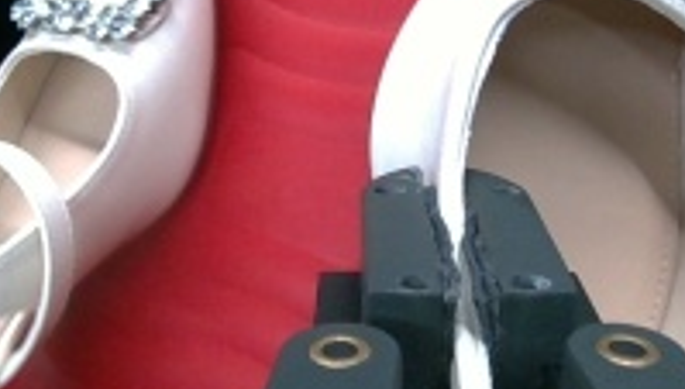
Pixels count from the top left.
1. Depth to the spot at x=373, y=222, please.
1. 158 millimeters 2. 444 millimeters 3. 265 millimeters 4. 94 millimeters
4
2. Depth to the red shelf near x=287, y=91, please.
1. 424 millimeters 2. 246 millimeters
2
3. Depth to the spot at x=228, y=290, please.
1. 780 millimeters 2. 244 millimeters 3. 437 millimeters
2
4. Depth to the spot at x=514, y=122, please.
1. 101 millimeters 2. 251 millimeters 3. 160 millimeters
3
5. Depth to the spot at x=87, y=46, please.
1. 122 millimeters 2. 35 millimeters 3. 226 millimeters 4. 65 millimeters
3
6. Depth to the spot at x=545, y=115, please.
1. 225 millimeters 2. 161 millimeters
2
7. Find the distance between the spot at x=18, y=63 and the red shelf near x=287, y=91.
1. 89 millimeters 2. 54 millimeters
1
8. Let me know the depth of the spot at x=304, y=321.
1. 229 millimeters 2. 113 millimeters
1
